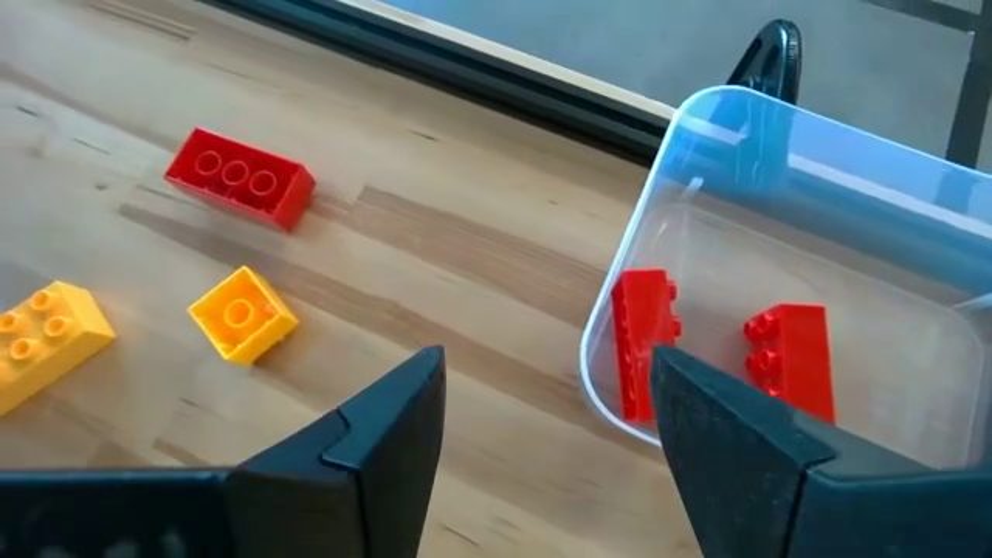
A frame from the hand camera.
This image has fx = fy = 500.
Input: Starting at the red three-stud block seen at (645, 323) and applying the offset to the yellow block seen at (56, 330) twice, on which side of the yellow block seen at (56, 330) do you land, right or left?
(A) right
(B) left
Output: B
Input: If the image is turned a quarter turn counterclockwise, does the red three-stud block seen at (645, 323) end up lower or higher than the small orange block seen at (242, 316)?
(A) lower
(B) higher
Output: B
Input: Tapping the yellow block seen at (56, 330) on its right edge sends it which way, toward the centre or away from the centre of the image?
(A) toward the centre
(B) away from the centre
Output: B
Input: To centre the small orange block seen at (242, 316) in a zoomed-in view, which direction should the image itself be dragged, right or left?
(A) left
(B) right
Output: B
